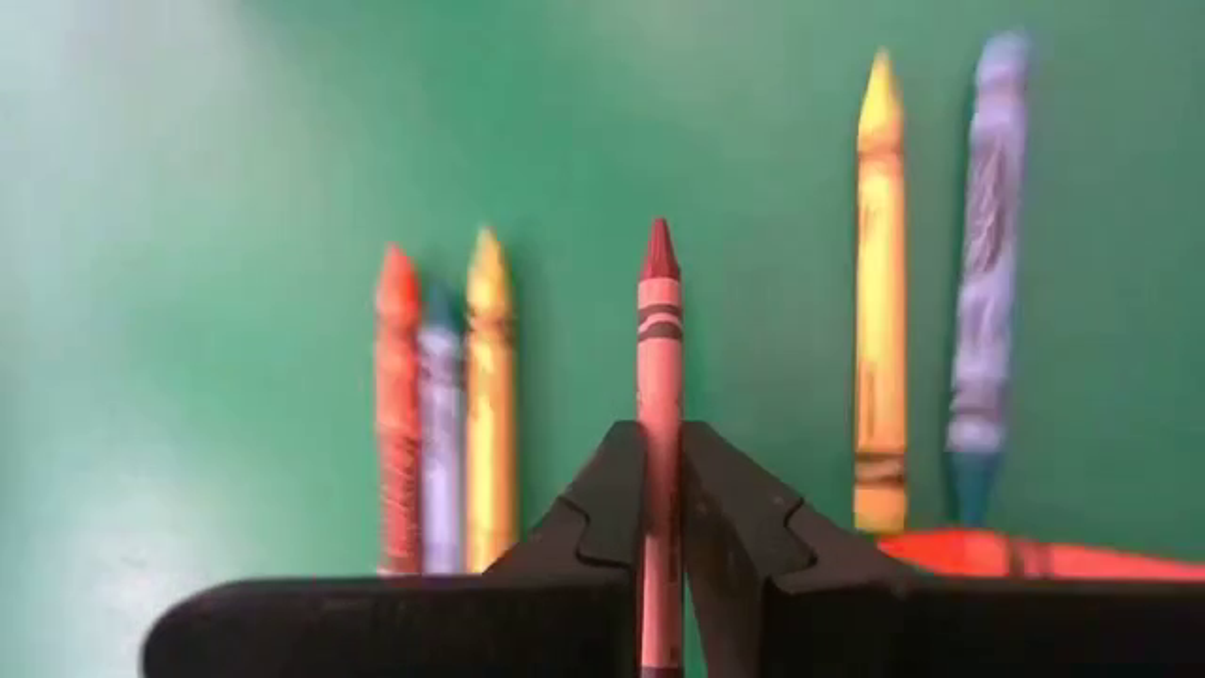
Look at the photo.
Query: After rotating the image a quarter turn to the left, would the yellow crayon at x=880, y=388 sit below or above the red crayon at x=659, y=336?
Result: above
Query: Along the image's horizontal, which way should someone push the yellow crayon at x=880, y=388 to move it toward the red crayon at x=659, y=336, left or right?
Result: left
